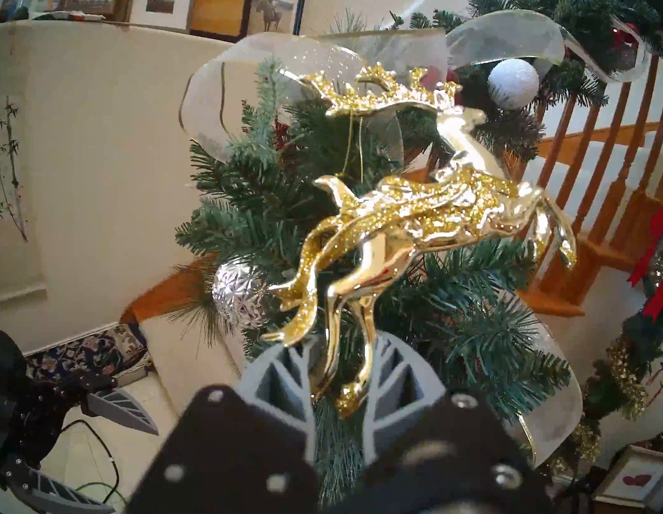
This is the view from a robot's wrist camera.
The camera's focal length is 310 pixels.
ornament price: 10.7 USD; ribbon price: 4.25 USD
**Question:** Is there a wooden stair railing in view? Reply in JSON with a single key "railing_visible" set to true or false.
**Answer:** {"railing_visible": true}

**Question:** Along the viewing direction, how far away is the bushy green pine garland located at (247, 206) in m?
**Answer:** 0.24 metres.

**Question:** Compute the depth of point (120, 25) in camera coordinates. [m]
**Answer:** 0.95 metres.

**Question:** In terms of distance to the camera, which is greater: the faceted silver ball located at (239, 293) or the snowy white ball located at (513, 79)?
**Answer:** The snowy white ball.

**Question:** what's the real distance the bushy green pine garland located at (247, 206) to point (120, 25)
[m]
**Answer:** 1.33 metres.

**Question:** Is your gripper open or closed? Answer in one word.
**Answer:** Open

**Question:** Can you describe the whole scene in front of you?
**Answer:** I'm looking at a gold, glittery reindeer ornament in front of green pine branches decorated with sheer ribbon and balls. Behind it is a staircase with wooden railings, and there are framed pictures along the top of the view. Another robot arm with a grey-fingered gripper is visible at the lower left.

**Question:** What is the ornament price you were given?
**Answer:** 10.7 USD

